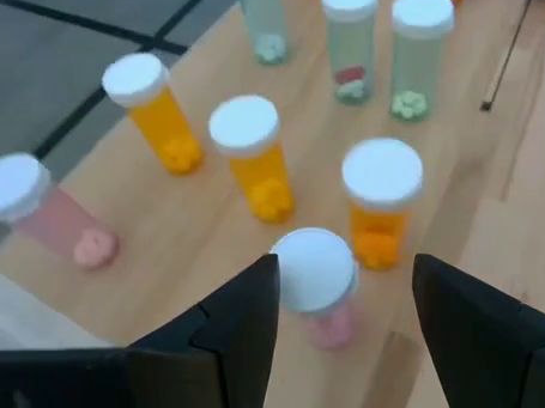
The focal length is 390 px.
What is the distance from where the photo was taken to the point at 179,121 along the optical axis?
7.65 inches

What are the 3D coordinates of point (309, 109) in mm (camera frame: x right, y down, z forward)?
(22, -55, 226)

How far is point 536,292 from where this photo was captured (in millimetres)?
284

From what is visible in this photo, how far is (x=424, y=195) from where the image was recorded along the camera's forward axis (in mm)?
184

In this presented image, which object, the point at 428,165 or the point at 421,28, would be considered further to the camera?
the point at 428,165

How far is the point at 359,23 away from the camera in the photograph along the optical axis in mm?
190

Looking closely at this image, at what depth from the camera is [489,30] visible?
0.768 ft

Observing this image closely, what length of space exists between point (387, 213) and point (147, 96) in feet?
0.371

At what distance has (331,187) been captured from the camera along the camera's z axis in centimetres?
19.6

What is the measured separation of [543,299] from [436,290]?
0.265 metres

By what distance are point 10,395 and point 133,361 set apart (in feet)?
0.041

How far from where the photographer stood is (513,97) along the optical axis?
38.5 centimetres

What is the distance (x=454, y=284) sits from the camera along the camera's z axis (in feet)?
0.264

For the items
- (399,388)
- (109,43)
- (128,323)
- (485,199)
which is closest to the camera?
(128,323)

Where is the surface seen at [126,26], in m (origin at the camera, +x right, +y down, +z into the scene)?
(-0.724, -0.887, 2.012)

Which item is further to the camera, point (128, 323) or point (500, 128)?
point (500, 128)

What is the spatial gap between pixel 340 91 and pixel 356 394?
0.530 feet

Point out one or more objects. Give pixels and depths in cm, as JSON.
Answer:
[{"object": "shelf", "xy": [139, 245], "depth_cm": 19.9}]
